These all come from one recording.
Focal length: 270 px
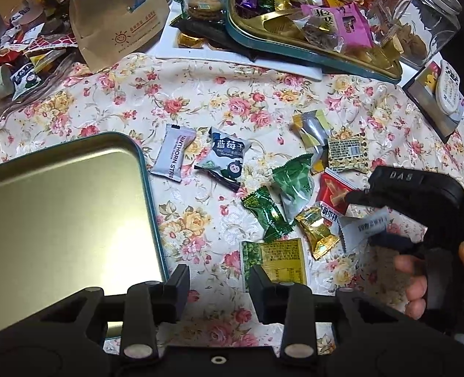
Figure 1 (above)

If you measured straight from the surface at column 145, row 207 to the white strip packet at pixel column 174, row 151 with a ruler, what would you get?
2.6 inches
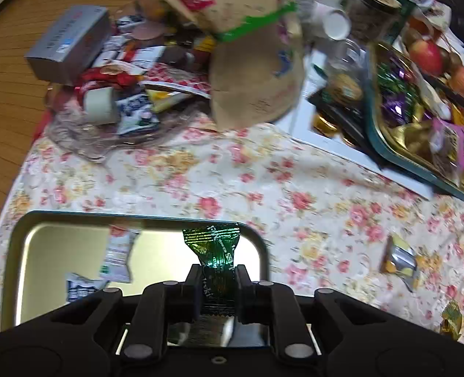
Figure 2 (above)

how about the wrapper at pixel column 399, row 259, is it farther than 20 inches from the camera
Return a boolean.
false
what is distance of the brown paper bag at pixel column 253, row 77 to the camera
11.3 inches
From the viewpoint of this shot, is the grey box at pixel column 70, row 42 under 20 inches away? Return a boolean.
true
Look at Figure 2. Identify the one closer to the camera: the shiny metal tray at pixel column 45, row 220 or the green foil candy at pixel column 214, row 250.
the green foil candy
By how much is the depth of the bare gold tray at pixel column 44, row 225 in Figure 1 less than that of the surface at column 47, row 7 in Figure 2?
26.1 inches
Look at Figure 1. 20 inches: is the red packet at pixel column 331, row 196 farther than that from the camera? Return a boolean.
false
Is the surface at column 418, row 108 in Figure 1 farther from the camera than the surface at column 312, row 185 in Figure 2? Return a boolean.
true
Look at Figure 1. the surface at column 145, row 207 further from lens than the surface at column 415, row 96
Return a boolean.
false
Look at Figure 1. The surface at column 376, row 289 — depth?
11.0 inches
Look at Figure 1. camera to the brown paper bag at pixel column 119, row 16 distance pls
10.8 inches
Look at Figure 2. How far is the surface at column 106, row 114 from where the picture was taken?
11.4 inches
